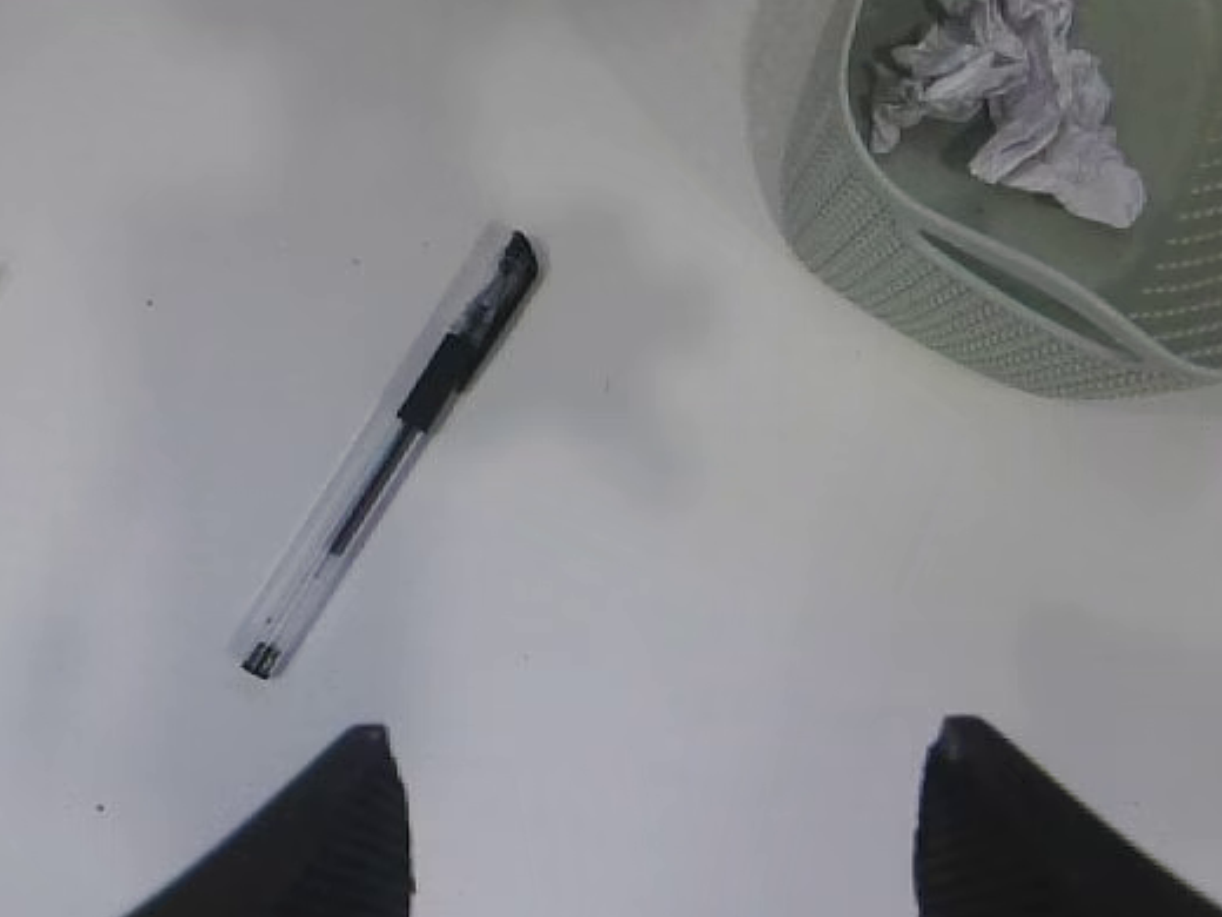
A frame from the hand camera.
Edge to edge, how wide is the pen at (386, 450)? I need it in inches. 0.7 inches
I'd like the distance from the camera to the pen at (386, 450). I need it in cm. 33.9 centimeters
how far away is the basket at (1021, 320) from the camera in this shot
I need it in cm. 31.0 centimeters
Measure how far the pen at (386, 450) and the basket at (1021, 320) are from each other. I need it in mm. 183 millimeters
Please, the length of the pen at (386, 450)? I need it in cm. 15.1 centimeters
